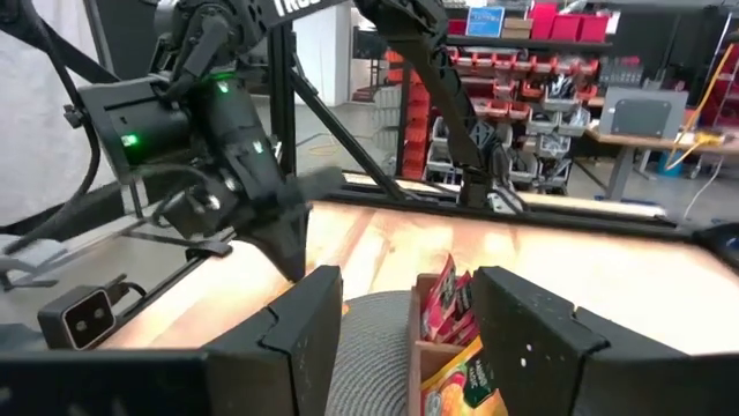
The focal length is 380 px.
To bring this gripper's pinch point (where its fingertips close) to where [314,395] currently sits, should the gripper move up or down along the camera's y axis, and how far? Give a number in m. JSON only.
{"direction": "down", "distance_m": 0.019}

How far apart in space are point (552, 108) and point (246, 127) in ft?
6.290

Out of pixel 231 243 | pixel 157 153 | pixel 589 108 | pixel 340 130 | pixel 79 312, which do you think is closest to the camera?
pixel 157 153

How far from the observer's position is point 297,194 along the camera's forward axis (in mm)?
300

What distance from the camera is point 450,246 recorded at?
1.850 ft

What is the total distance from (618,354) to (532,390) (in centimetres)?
2.3

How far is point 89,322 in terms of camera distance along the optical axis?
34.0cm

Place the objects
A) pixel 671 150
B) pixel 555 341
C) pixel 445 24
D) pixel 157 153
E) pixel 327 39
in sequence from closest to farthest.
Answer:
pixel 555 341
pixel 157 153
pixel 445 24
pixel 671 150
pixel 327 39

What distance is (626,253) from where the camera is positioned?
1.854 feet

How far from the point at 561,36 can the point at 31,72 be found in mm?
2653

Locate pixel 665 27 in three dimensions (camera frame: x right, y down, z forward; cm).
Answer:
(259.0, -160.2, 325.3)

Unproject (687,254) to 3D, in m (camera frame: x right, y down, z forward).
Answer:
(0.487, 0.070, 0.569)

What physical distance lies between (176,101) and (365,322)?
0.276 meters

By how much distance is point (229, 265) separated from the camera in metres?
0.493

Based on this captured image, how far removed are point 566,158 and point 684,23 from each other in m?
2.475

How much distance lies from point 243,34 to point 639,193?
3440 mm

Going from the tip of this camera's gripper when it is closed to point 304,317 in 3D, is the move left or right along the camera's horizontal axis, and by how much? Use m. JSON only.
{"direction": "left", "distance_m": 0.023}

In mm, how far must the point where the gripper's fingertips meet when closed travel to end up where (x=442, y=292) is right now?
240

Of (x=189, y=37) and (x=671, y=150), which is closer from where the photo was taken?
(x=189, y=37)

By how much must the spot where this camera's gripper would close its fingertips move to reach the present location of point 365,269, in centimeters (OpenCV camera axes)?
(-1.9, 6.2, 38.8)

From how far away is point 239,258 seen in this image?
51.2cm

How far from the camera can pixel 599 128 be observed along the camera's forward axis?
191.1 cm

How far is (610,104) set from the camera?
186.2cm

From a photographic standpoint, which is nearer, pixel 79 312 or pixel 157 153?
pixel 157 153

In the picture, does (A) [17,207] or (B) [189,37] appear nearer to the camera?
(B) [189,37]

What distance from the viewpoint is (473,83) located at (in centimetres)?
203.2

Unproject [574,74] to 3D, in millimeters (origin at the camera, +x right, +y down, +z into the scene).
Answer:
(1002, -664, 1828)
